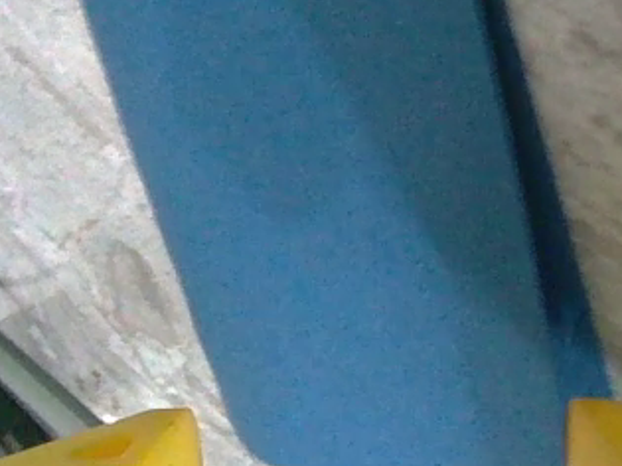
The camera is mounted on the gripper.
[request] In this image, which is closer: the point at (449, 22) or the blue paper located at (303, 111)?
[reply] The closer one is the point at (449, 22).
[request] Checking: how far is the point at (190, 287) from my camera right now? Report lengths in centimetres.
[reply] Looks like 16.5 cm.
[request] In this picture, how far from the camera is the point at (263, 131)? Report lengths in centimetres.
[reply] Approximately 12.2 cm.
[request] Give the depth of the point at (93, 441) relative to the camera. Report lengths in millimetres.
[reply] Looks like 87 mm.
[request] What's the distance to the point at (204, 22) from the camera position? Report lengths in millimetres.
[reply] The camera is 121 mm from the point at (204, 22).
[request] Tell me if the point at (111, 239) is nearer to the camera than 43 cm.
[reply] yes
